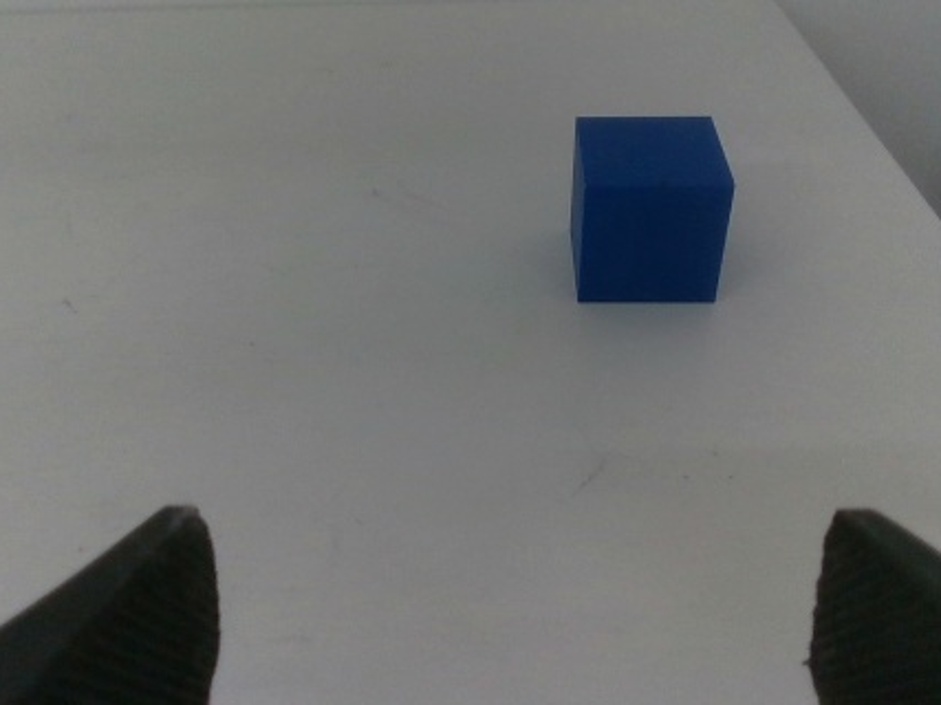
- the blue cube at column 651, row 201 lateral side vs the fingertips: Right.
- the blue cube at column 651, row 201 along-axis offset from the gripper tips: 235mm.
